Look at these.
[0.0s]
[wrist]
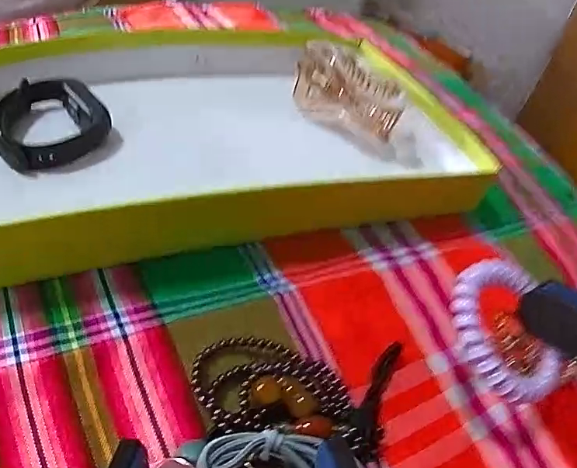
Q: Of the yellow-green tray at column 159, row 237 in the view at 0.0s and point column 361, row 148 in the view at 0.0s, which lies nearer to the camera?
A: yellow-green tray at column 159, row 237 in the view at 0.0s
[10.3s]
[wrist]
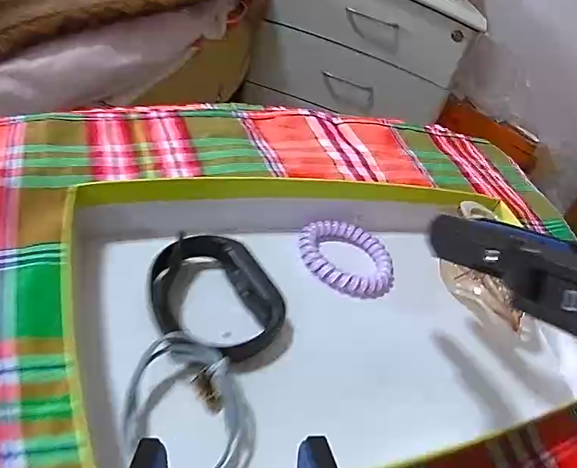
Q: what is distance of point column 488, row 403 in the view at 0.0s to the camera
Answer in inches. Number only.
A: 7.0
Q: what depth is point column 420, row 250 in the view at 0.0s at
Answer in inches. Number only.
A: 9.0
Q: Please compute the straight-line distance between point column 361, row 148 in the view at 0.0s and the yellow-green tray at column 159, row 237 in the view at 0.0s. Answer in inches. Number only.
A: 5.8
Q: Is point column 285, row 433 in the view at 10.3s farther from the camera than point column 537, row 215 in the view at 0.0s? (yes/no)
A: no
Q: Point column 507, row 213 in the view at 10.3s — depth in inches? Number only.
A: 12.4
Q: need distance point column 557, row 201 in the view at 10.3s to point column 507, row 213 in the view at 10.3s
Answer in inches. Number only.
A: 50.7
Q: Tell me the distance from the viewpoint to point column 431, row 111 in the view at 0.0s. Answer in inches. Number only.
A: 11.3
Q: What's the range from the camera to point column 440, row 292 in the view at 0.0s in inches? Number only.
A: 8.4
